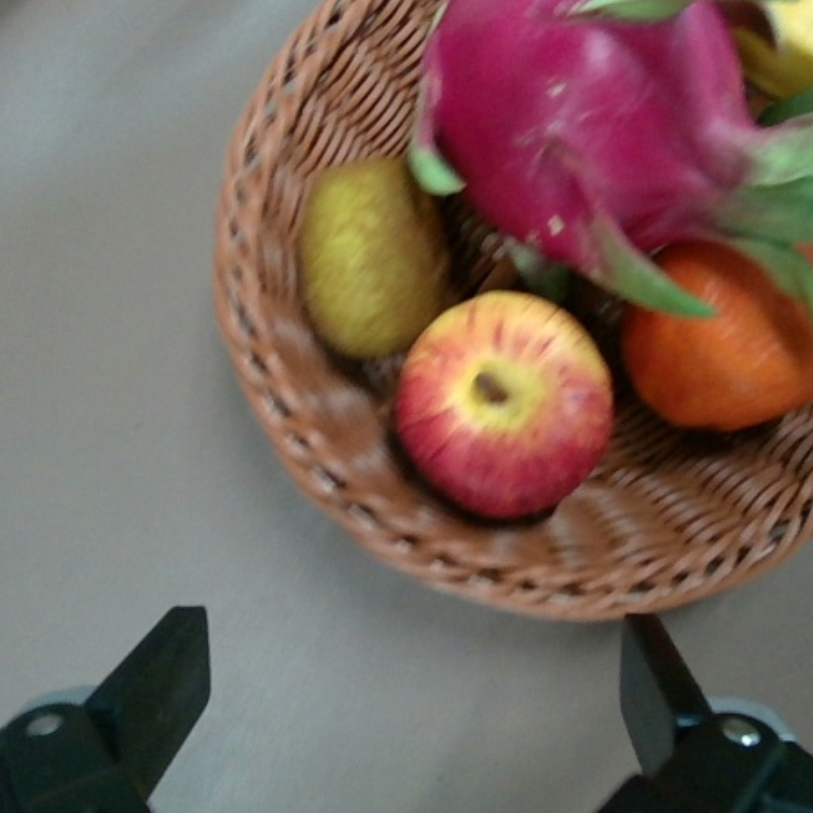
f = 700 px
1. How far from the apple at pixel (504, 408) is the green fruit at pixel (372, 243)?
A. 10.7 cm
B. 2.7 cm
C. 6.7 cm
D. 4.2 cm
C. 6.7 cm
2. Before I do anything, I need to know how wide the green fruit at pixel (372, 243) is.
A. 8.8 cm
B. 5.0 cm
B. 5.0 cm
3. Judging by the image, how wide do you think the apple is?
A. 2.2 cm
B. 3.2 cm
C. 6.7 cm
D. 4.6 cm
C. 6.7 cm
